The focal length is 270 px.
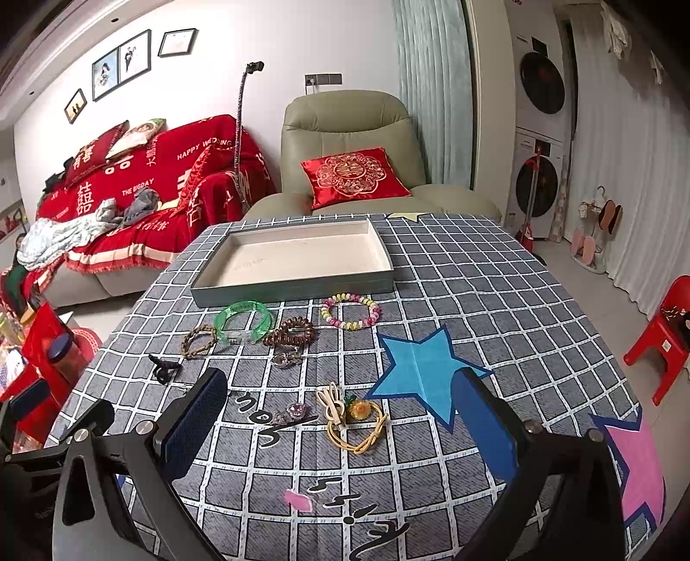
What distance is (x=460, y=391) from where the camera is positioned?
9.5 centimetres

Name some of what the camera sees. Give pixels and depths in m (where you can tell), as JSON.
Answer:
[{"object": "pink sparkly clip", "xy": [293, 412], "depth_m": 0.214}, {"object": "tray", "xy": [298, 283], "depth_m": 0.340}, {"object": "yellow elastic", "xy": [356, 421], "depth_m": 0.213}, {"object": "blue star", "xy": [421, 380], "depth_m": 0.243}, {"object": "pastel bead bracelet", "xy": [352, 311]}, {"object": "braided tan bracelet", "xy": [199, 341]}]

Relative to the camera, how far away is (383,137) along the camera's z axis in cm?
123.3

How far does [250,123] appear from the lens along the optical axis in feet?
4.941

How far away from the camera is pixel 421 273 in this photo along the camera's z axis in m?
0.398

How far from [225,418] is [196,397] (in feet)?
0.553

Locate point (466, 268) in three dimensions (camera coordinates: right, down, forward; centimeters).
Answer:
(21.4, -4.4, 40.3)

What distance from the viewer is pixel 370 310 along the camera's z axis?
332 mm

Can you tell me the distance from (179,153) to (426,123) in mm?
1538

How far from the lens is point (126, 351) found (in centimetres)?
28.8

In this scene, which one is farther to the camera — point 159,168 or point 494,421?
point 159,168

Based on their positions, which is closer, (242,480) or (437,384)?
(242,480)

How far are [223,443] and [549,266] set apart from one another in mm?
2068

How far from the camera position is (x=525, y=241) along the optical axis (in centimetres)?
137.9

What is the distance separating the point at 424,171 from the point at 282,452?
1.485 meters

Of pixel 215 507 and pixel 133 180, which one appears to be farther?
pixel 133 180

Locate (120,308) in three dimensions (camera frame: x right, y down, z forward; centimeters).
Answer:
(-139.5, 8.7, 128.2)

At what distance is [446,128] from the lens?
1070mm
